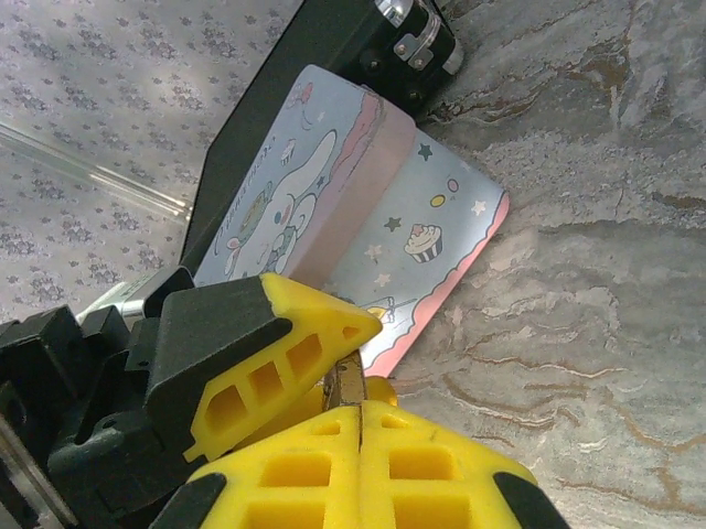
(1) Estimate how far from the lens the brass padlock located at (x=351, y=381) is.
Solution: 12.1 centimetres
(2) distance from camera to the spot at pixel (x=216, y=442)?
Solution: 10.3 centimetres
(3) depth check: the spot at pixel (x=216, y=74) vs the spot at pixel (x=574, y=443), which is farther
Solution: The spot at pixel (x=216, y=74)
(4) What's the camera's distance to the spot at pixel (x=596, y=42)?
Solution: 18.9 centimetres
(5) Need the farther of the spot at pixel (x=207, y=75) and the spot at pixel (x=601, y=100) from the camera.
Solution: The spot at pixel (x=207, y=75)
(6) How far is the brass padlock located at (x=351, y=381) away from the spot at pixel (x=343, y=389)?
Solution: 0.4 centimetres
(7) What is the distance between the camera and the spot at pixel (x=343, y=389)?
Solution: 11.9 centimetres
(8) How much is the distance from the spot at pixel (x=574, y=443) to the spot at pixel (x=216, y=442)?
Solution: 10.9 centimetres
